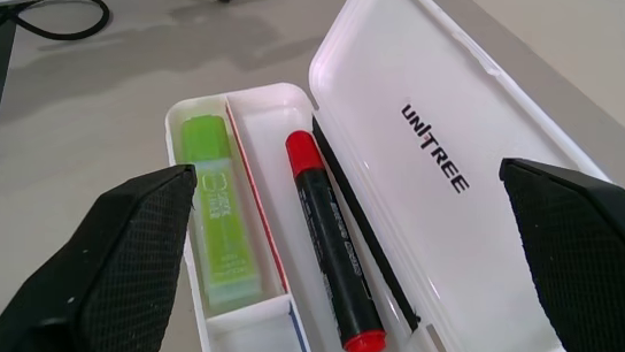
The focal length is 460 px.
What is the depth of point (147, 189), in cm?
7.8
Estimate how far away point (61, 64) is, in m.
0.341
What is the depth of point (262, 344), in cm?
19.3
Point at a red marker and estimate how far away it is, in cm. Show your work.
Location: (332, 260)
Edge pixels: (315, 250), (350, 239)
Size in pixels = sqrt((350 - 315)^2 + (250 - 239)^2) = 37 px
Physical size: about 1.8 cm
Distance = focal length * physical size / size in pixels = 460 * 1.8 / 37 = 22.4 cm
